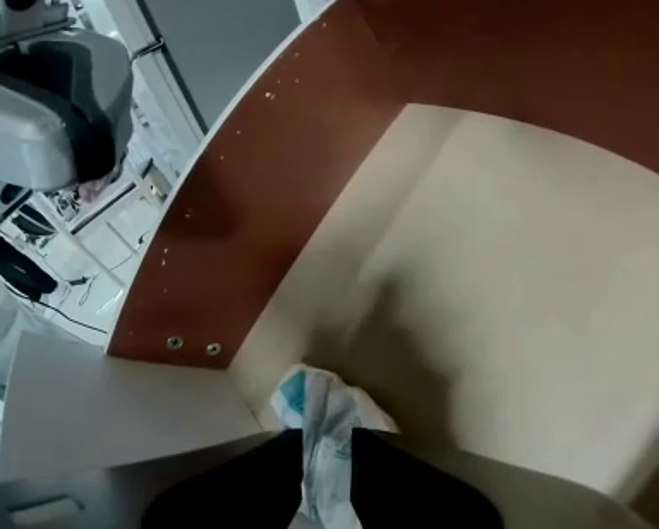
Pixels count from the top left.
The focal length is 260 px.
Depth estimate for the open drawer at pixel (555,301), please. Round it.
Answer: 0.10 meters.
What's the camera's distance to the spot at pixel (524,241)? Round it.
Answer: 0.12 meters.
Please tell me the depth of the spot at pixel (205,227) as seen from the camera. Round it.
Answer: 0.15 meters.
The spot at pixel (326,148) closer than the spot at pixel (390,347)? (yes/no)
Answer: No.
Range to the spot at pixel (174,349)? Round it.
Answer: 0.17 meters.
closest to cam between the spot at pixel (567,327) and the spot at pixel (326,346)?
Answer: The spot at pixel (567,327).
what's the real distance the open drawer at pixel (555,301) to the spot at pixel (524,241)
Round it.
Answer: 0.04 meters.
